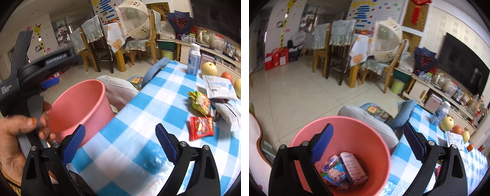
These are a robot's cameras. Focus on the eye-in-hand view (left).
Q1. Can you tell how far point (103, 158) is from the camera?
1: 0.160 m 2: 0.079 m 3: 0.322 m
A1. 1: 0.160 m

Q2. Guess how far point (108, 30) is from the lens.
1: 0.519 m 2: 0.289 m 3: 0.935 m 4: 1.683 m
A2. 3: 0.935 m

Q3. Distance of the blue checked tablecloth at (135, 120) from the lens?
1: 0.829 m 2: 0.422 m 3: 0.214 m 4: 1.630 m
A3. 3: 0.214 m

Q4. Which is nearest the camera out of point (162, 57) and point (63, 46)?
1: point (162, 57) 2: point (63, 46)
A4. 1: point (162, 57)

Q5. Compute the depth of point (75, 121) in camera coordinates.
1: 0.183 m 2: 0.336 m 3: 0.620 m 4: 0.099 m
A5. 2: 0.336 m

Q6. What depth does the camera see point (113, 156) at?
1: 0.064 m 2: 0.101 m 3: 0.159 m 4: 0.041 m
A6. 3: 0.159 m

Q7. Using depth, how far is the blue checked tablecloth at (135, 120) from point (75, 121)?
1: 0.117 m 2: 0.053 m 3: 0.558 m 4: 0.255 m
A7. 4: 0.255 m

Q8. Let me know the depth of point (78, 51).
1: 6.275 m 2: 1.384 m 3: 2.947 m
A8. 2: 1.384 m

